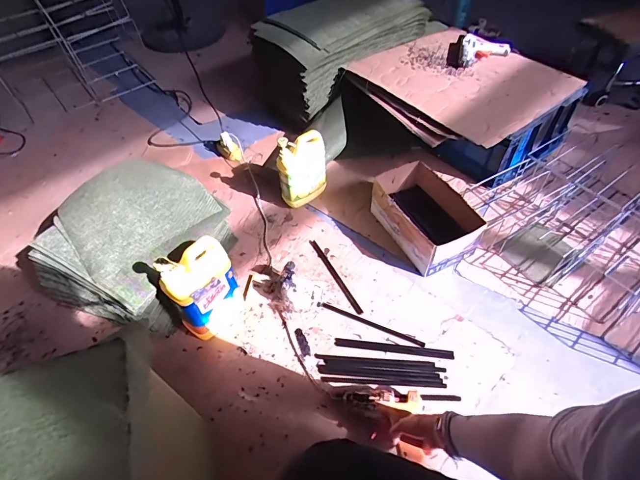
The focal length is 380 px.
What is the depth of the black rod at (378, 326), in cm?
94.9
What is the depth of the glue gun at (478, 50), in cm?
132.7
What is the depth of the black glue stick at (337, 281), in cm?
105.0
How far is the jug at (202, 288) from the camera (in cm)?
86.7
